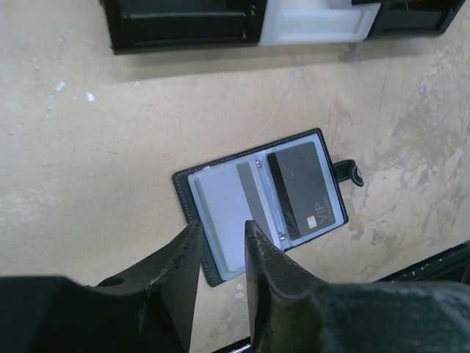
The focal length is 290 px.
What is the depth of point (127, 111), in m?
0.233
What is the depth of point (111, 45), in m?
0.199
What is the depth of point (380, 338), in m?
0.030
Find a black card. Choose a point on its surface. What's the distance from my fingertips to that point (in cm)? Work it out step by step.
Where the fingertips would meet: at (222, 227), depth ≈ 14.8 cm
Black card: at (296, 169), depth ≈ 27.4 cm
Forward = object depth - fingertip depth = 27.4 - 14.8 = 12.6 cm
Right of the fingertips ≈ 6.3 cm
Down from the fingertips ≈ -3.4 cm
Straight-line distance = √(forward² + right² + down²) = √(12.6² + 6.3² + (-3.4)²) = 14.5 cm
